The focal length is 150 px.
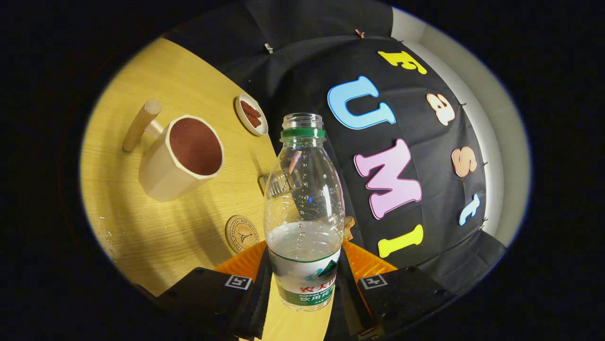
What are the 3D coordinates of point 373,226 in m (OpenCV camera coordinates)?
(0.316, 0.268, 0.650)

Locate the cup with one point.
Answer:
(182, 158)

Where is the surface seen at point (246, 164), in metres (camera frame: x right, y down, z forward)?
(-0.170, -0.039, 0.418)

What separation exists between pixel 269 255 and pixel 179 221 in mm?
160

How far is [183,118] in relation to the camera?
4.13 inches

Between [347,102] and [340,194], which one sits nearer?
[340,194]

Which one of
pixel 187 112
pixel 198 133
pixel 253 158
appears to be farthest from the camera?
pixel 253 158

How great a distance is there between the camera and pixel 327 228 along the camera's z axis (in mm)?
96

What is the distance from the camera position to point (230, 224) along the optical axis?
0.797ft

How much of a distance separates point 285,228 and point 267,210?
2.0 cm

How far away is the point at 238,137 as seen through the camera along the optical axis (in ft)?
1.475

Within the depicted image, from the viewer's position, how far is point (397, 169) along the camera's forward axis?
2.029 feet

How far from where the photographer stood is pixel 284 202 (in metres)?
0.096

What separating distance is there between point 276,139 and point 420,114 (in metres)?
0.782

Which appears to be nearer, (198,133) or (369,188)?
(198,133)

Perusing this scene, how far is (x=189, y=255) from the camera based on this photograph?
13.6 centimetres

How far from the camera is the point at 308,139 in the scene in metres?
0.100

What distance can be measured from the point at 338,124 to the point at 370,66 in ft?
1.698

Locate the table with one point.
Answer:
[156, 237]

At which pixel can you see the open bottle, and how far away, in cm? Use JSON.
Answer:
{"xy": [303, 209], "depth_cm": 9.4}
